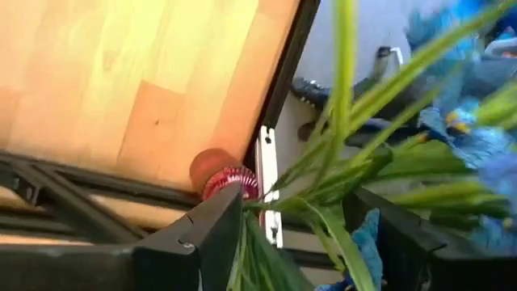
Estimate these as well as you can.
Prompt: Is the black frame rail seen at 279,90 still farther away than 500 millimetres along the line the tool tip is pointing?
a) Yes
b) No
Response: b

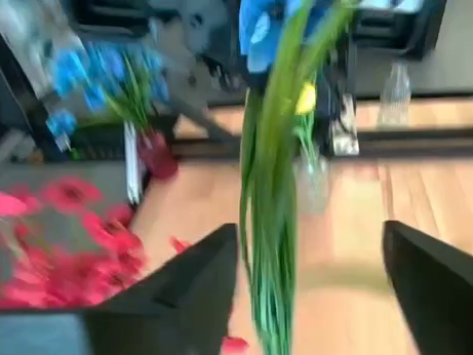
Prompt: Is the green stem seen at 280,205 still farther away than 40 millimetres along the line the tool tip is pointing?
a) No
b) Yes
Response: a

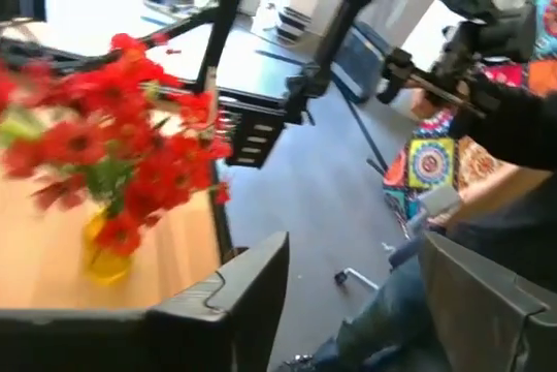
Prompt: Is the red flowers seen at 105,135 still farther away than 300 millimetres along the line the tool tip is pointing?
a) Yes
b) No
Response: b

